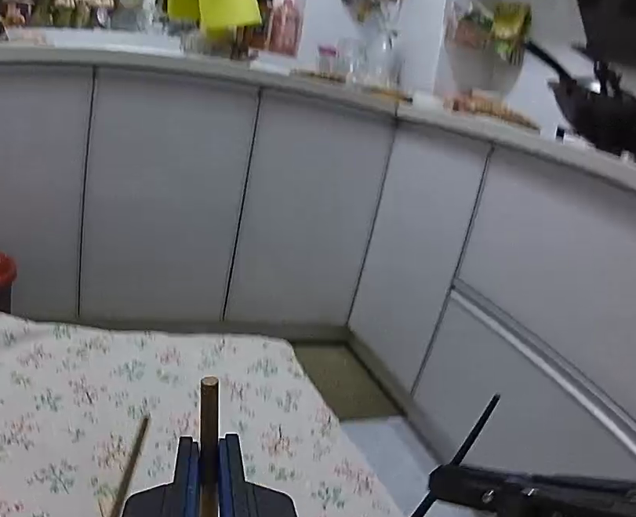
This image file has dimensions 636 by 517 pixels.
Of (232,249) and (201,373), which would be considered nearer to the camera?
(201,373)

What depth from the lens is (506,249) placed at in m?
0.959

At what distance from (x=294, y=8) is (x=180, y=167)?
3.074ft

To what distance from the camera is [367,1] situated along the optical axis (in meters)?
1.698

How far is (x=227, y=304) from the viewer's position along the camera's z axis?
1.317 metres

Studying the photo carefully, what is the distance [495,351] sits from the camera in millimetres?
959

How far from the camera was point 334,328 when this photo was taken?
1499 mm

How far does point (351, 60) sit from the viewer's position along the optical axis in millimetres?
1569

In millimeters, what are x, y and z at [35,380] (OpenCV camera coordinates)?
(-354, 149, 521)

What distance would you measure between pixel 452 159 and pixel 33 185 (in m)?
0.991

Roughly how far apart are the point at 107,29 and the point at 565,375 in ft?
5.437

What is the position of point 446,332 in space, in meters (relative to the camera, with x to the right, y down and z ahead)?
(0.305, 0.161, 1.097)

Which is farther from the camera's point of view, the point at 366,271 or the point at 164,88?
the point at 366,271

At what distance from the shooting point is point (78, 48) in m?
0.918

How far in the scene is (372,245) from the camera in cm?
141.4

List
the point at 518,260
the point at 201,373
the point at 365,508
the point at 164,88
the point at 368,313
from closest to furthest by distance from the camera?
the point at 365,508 → the point at 201,373 → the point at 518,260 → the point at 164,88 → the point at 368,313

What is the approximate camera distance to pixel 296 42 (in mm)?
1688

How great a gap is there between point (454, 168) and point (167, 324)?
84.6 cm

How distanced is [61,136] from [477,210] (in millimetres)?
950

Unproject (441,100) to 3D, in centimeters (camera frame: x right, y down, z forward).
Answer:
(42.0, -52.1, 150.6)

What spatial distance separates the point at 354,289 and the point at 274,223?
1.118ft

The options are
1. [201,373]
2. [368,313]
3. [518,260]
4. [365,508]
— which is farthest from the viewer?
[368,313]

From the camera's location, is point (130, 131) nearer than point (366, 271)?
Yes
